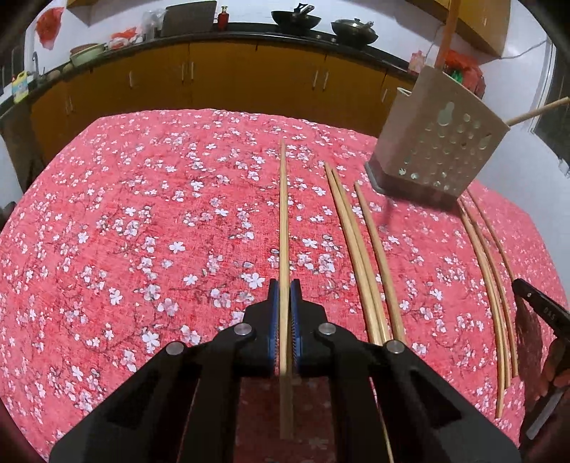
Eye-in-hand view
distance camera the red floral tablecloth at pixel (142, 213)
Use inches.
5.8 inches
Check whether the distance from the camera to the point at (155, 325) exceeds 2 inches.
yes
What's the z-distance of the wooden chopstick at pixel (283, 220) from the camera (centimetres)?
16.2 centimetres
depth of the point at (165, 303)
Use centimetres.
11.0 centimetres
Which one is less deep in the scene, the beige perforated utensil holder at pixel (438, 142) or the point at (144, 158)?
the beige perforated utensil holder at pixel (438, 142)
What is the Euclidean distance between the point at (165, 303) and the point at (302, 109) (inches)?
51.9 inches
